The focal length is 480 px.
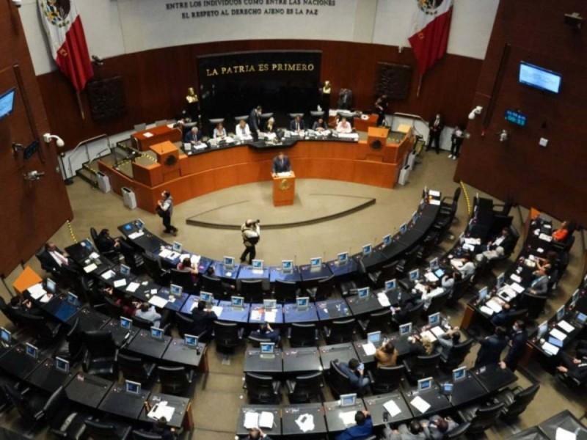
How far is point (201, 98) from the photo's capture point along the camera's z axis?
55.8 ft

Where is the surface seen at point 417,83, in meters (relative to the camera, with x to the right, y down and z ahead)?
(4.77, -5.22, 18.45)

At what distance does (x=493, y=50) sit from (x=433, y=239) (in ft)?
20.2

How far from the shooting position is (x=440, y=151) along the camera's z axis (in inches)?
732

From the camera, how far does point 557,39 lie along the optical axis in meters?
12.6

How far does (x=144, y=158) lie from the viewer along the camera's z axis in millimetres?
14789

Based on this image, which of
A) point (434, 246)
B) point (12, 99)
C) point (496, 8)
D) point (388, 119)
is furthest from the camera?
point (388, 119)

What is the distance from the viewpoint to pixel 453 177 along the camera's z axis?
664 inches

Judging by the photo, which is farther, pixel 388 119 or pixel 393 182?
pixel 388 119

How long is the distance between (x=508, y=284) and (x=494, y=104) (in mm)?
6275

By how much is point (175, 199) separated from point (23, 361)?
705 cm

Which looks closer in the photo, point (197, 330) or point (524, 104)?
point (197, 330)

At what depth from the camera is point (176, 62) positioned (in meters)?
17.6

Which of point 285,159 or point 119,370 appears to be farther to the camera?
point 285,159

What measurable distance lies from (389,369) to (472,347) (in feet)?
9.70

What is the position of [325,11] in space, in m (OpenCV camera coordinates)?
(1.20, -7.83, 18.05)

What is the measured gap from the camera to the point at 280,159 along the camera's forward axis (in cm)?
1475

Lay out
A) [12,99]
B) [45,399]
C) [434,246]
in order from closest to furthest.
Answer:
[45,399] → [12,99] → [434,246]

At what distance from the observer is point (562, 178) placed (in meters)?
13.6

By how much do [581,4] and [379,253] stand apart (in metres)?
7.88

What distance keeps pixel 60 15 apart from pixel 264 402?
12288 mm

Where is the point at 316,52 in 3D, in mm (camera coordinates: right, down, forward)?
(839, -6085, 17469)

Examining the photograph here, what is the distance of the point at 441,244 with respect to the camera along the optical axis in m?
13.8
